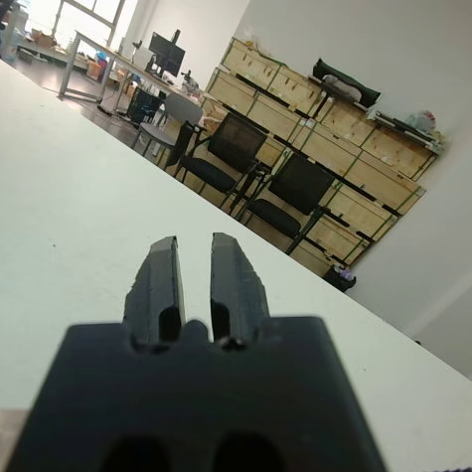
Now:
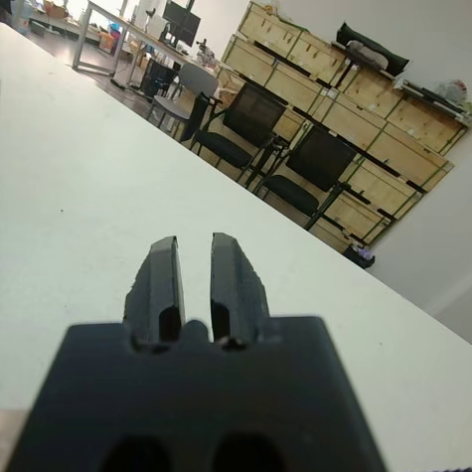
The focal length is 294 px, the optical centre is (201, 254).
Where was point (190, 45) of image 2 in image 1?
[175, 75]
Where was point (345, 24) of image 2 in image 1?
[320, 59]
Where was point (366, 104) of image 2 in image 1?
[341, 134]
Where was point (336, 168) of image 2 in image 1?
[316, 192]
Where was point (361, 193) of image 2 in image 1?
[340, 216]
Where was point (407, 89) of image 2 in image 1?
[380, 120]
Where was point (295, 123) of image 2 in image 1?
[276, 150]
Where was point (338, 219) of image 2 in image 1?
[319, 241]
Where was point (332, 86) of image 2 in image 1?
[310, 117]
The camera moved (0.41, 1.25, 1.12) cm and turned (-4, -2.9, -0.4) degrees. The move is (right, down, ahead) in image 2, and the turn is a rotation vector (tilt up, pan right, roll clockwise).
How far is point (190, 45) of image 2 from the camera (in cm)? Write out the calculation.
Match in image 1: (175, 75)
Lens distortion: small
With the camera's turn undone = (175, 75) rotated by (4, 2.9, 0.4) degrees = (190, 46)
Shift in y = 46 - 45 = 1 px, too small to triangulate
Depth ~ 361.8 cm
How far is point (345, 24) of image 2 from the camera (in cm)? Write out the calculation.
Match in image 1: (320, 59)
Lens distortion: small
With the camera's turn undone = (320, 59) rotated by (4, 2.9, 0.4) degrees = (346, 24)
Shift in x = 346 - 345 = 1 px, too small to triangulate
Depth ~ 252.9 cm
